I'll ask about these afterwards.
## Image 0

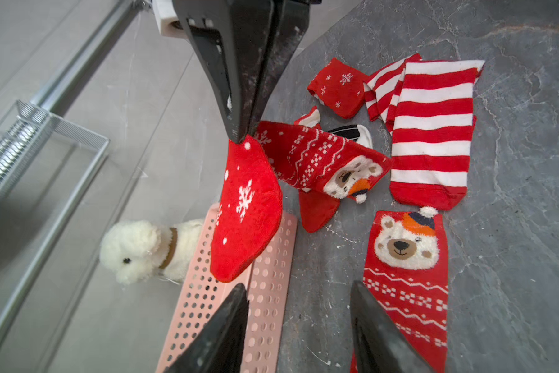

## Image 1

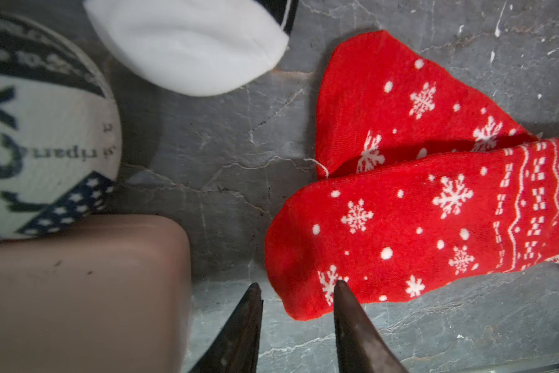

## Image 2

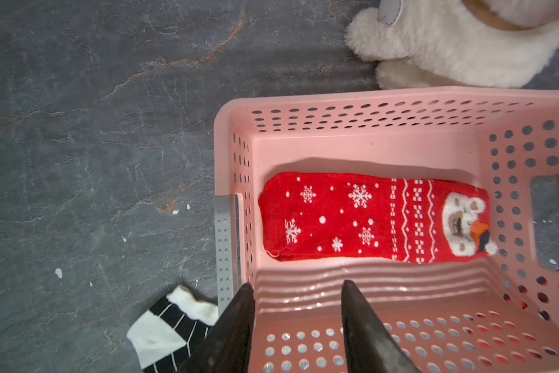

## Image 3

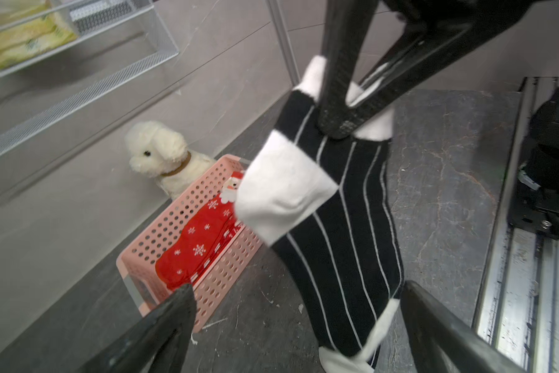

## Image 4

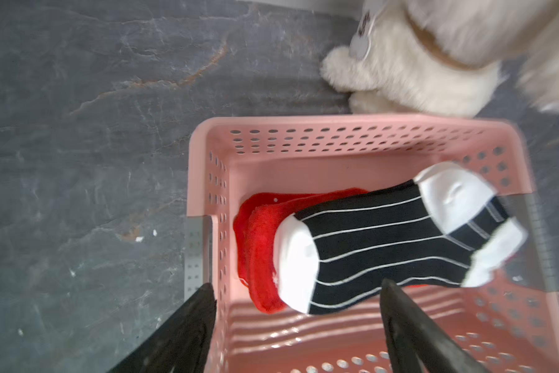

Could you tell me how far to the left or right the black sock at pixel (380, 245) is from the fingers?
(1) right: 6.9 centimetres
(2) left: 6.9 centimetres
1
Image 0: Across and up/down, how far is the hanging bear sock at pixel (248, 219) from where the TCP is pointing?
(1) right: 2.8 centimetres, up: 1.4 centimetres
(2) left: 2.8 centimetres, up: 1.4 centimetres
2
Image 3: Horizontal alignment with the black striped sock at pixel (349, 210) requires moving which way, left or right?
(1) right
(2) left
1
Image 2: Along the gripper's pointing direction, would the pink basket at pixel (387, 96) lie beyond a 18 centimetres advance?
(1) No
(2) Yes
1
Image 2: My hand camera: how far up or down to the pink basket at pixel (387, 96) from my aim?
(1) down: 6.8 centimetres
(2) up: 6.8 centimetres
2
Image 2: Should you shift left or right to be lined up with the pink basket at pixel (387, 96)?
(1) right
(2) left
1
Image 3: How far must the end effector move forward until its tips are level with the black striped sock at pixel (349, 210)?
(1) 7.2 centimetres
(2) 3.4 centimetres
2
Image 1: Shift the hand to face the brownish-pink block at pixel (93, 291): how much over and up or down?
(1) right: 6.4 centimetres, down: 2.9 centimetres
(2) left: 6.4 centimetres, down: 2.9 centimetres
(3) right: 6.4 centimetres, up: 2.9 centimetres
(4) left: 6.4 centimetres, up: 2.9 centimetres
4
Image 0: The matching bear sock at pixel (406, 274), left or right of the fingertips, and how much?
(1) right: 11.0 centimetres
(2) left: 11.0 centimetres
1
